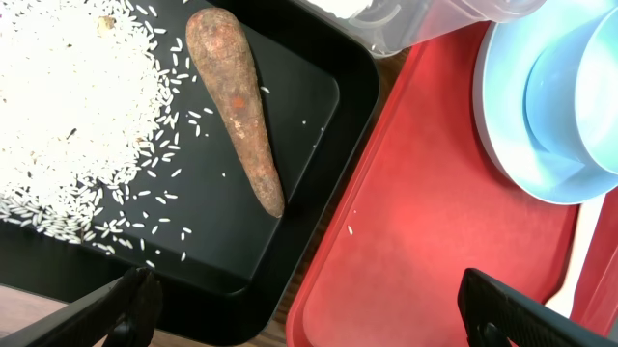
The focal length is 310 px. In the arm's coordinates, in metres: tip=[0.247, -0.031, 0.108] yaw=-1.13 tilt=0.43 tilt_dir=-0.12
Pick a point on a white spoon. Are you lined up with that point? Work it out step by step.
White spoon: at (561, 302)
Going straight down, the gripper lands at: (267, 210)
Offset right in the picture: about 0.261 m
Offset up in the picture: about -0.094 m
Picture right, in the arm's axes = (cos(yaw), sin(yaw)) = (cos(-1.13), sin(-1.13)) = (0.427, -0.904)
Picture up, in the arm's axes = (-sin(yaw), cos(yaw)) = (0.904, 0.427)
Move = offset right * picture right + offset up * picture up = 0.261 * (0.427, -0.904) + (-0.094) * (0.904, 0.427) = (0.026, -0.276) m
New position = tip + move = (0.247, -0.031) + (0.026, -0.276) = (0.273, -0.307) m
Length of the move = sqrt(0.026^2 + (-0.276)^2) = 0.277 m
Lined up (within 0.02 m)? 0.277 >= 0.02, so no
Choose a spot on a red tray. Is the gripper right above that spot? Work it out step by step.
Red tray: at (435, 218)
Going straight down, the gripper lands at: (267, 210)
Offset right in the picture: about 0.132 m
Offset up in the picture: about -0.014 m
Picture right, in the arm's axes = (cos(yaw), sin(yaw)) = (cos(-1.13), sin(-1.13)) = (0.427, -0.904)
Picture up, in the arm's axes = (-sin(yaw), cos(yaw)) = (0.904, 0.427)
Move = offset right * picture right + offset up * picture up = 0.132 * (0.427, -0.904) + (-0.014) * (0.904, 0.427) = (0.044, -0.125) m
New position = tip + move = (0.247, -0.031) + (0.044, -0.125) = (0.291, -0.156) m
Length of the move = sqrt(0.044^2 + (-0.125)^2) = 0.133 m
Lined up (within 0.02 m)? 0.133 >= 0.02, so no
